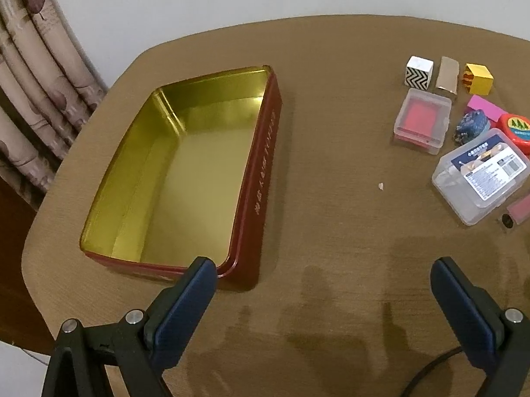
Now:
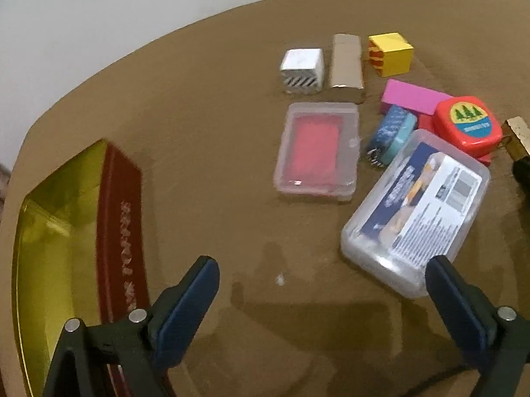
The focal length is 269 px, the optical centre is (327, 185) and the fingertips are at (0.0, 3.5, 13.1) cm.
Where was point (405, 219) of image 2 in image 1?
[477, 165]
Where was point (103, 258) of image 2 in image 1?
[255, 149]
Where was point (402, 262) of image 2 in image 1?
[470, 185]
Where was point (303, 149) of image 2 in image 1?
[413, 115]
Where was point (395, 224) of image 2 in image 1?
[470, 166]
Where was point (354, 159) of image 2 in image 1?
[444, 130]
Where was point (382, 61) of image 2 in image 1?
[471, 82]
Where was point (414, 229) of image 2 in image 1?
[480, 172]
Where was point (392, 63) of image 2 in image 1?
[477, 85]
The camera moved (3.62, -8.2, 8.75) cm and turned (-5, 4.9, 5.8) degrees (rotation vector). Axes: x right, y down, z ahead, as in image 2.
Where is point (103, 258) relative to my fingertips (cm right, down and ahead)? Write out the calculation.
In image 1: (255, 149)
Lens distortion: too large to triangulate
Depth ≈ 12.4 cm
Right of the camera ≈ -14.6 cm
Down from the camera ≈ 4.8 cm
Offset = (right, down, depth) − fingertips = (-14.6, 4.8, 12.4) − (0.0, 3.5, 13.1) = (-14.6, 1.3, -0.7) cm
Between the fingers? no
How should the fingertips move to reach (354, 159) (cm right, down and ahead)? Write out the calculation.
In image 1: (444, 130)
Lens distortion: too large to triangulate
Depth ≈ 18.3 cm
Right of the camera = (x − centre x) × depth ÷ focal length = (354 − 327) × 18.3 ÷ 269 = 1.8 cm
Down from the camera = (y − centre y) × depth ÷ focal length = (159 − 185) × 18.3 ÷ 269 = -1.8 cm
Offset = (right, down, depth) − fingertips = (1.8, -1.8, 18.3) − (0.0, 3.5, 13.1) = (1.8, -5.3, 5.2) cm
Between the fingers? no
